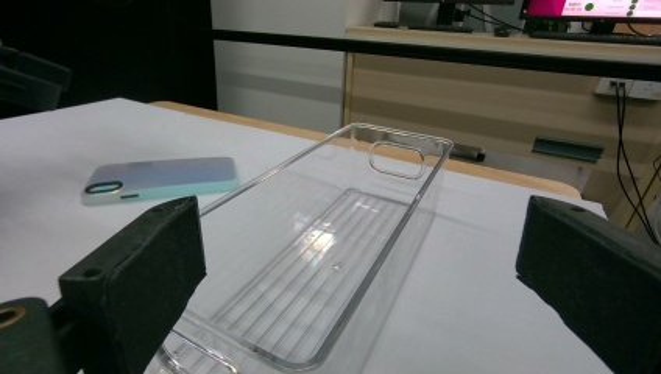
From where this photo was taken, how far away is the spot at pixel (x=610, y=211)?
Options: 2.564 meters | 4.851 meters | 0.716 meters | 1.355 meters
1.355 meters
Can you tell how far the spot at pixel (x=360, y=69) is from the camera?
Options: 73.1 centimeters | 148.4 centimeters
148.4 centimeters
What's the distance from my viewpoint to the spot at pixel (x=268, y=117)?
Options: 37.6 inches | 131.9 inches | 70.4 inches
70.4 inches
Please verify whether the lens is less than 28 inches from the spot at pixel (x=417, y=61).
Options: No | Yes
No
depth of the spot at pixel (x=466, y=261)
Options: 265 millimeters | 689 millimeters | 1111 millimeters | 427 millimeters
265 millimeters
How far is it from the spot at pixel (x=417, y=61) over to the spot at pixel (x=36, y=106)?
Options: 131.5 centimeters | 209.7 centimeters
131.5 centimeters
